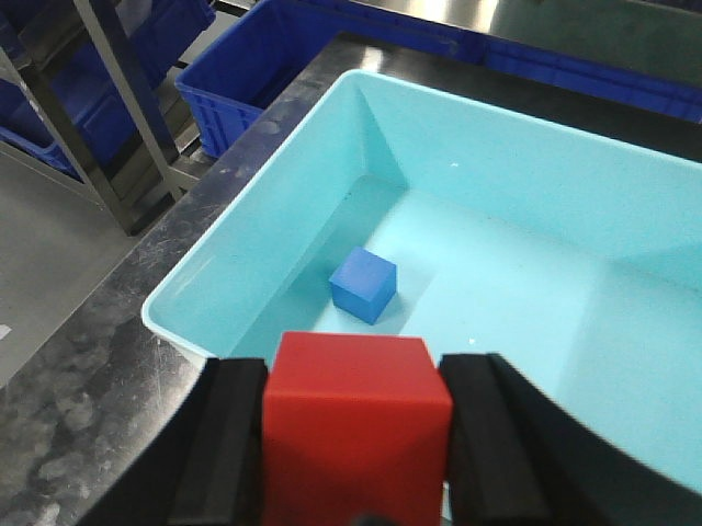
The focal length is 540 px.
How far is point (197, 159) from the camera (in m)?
1.107
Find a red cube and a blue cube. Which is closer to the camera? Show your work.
Red cube: at (358, 401), depth ≈ 9.5 cm
Blue cube: at (364, 284), depth ≈ 36.3 cm
Compare the depths: 9.5 < 36.3
Closer to the camera: red cube
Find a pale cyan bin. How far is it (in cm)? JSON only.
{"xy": [293, 225], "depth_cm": 39.7}
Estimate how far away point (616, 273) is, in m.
0.396
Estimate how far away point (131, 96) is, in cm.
94.4
